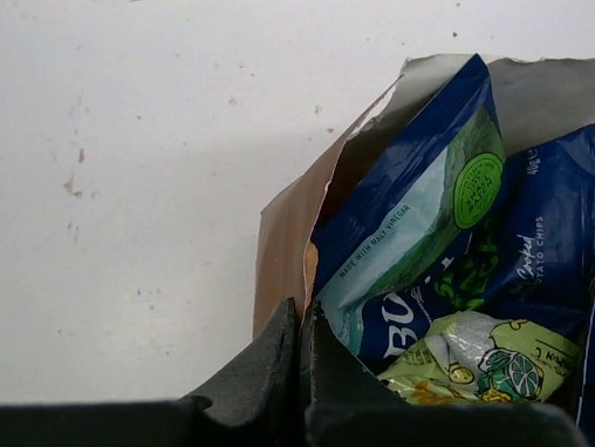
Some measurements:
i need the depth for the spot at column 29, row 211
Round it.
Its depth is about 0.47 m.

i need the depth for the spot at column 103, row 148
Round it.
Its depth is about 0.48 m.

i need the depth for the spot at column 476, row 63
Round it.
Its depth is about 0.15 m.

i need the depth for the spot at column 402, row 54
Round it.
Its depth is about 0.50 m.

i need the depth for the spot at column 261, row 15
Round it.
Its depth is about 0.52 m.

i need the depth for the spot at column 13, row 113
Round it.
Its depth is about 0.50 m.

